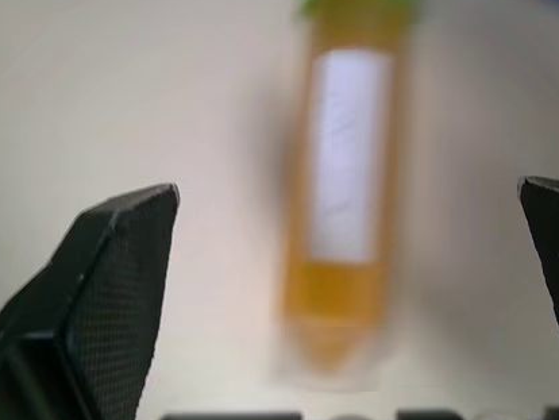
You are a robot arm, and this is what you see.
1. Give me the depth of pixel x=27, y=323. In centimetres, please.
6.3
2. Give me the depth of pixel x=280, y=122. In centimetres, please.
16.5
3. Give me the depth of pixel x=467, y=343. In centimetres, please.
14.7
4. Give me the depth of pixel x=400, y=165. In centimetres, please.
15.7
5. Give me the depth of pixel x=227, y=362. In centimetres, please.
15.4
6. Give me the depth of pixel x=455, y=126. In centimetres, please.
15.8
